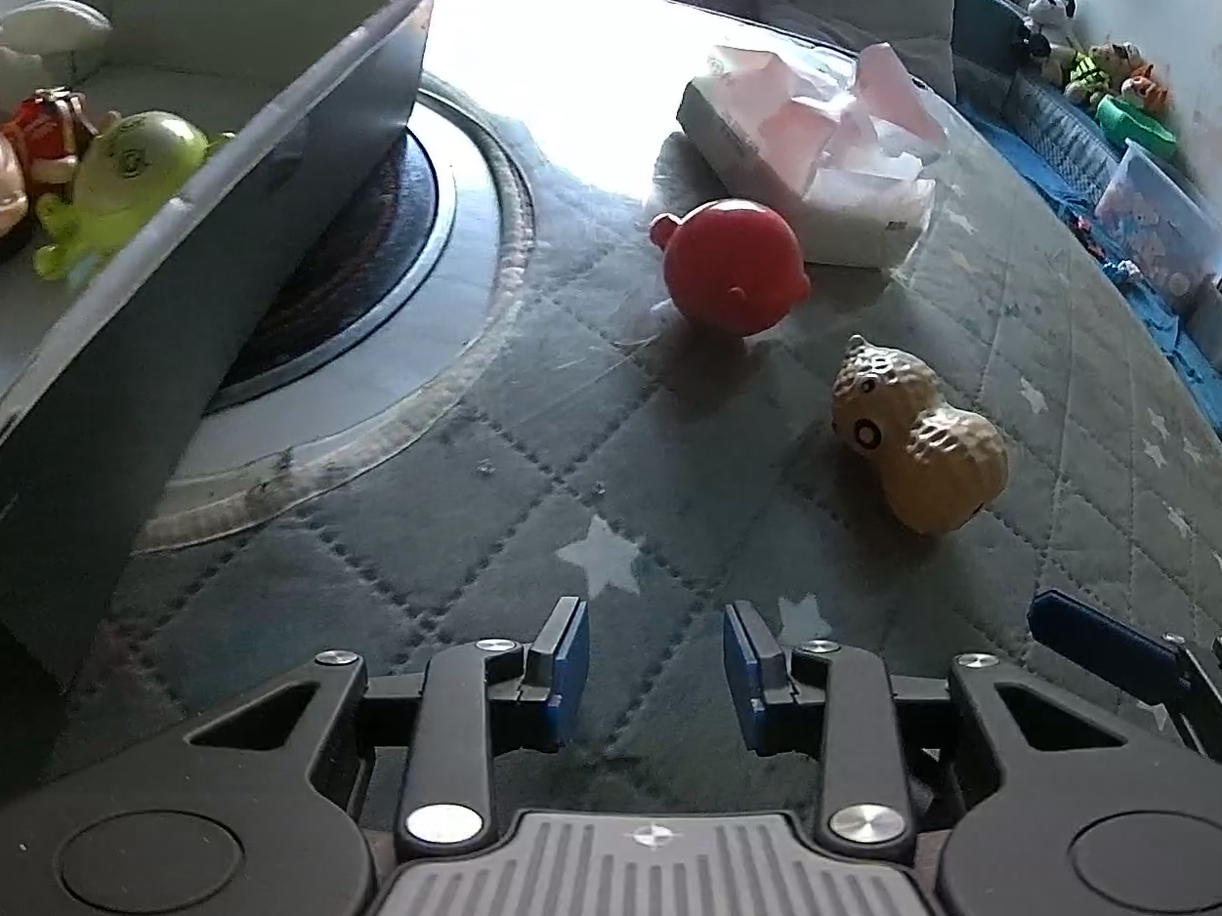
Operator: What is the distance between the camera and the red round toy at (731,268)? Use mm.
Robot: 232 mm
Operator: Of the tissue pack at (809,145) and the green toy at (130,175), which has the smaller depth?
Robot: the green toy
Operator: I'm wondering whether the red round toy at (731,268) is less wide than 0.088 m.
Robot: yes
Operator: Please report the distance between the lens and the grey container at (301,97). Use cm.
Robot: 16.4 cm
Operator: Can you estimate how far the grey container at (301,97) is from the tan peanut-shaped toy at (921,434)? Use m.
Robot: 0.208 m
